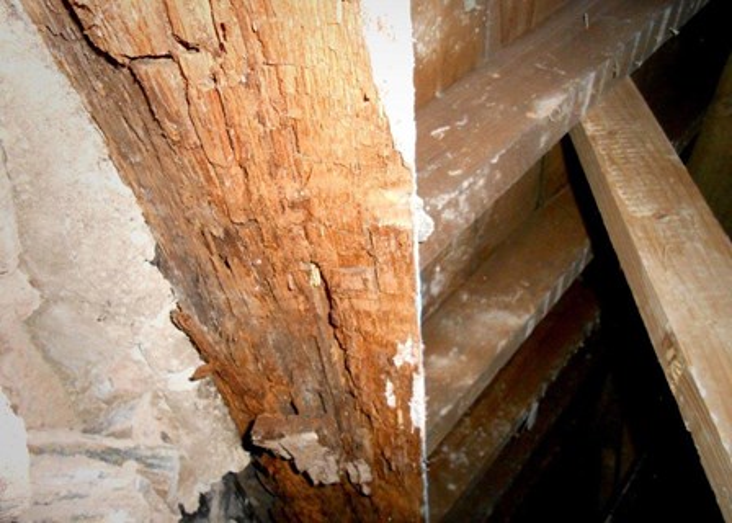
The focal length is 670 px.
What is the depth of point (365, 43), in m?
0.320
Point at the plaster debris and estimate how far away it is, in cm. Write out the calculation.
Location: (306, 456)
Edges: (257, 438), (339, 474)
Apparent span = √((339 − 257)² + (474 − 438)²) = 90 px
Actual span ≈ 7.0 cm
Distance from the camera = focal length × actual span / apparent span = 670 × 7.0 / 90 = 52.1 cm
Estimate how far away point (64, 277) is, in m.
0.429
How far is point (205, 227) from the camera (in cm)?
39.2
